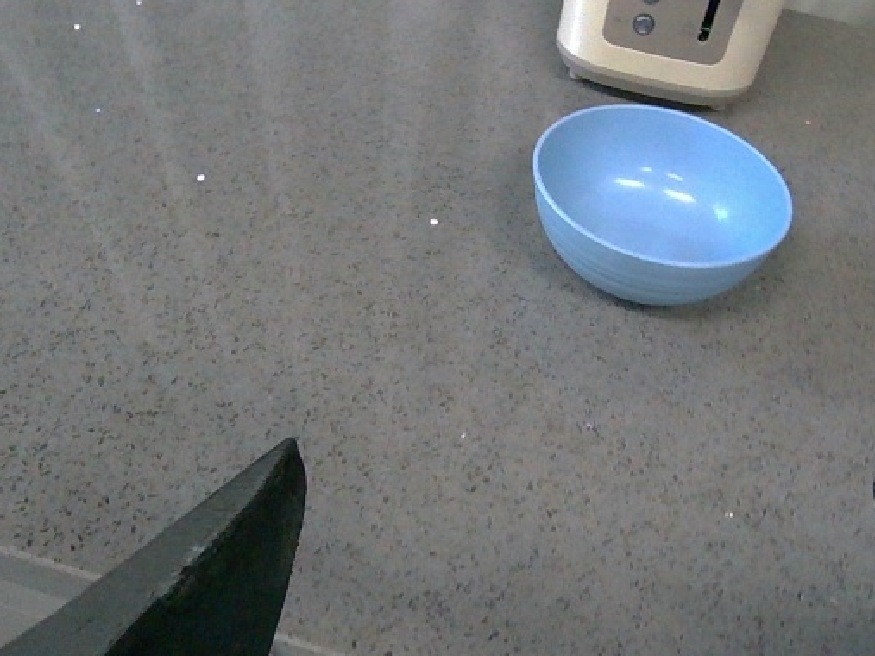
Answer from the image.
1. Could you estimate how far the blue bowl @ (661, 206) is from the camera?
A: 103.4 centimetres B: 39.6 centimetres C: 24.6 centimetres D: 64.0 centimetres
B
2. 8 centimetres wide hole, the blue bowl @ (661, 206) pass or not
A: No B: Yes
A
